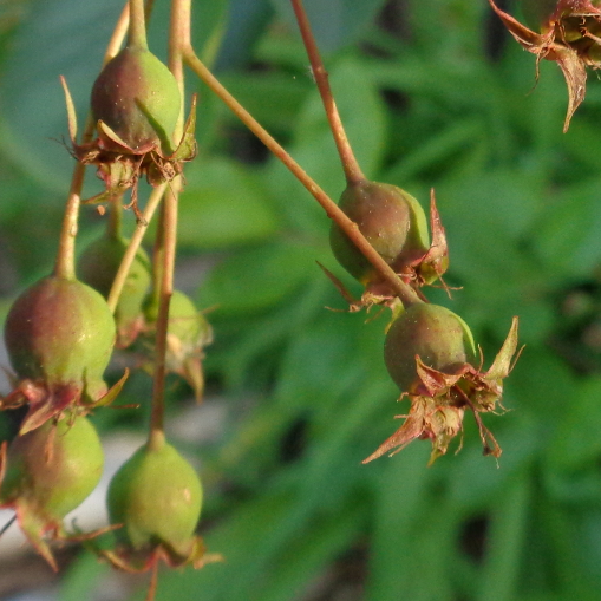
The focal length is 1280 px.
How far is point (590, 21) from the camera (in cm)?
9.4
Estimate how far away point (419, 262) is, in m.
0.10
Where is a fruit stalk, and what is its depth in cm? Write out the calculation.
Pixel: (304, 181)
Edges: (185, 51), (415, 304)
Size in pixels = √((415 - 185)² + (304 - 51)²) = 342 px
Actual size ≈ 2.4 cm
Distance = focal length · actual size / size in pixels = 1280 · 2.4 / 342 = 9.0 cm
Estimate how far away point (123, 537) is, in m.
0.10
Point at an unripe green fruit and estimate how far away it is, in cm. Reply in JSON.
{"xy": [156, 497], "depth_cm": 9.9}
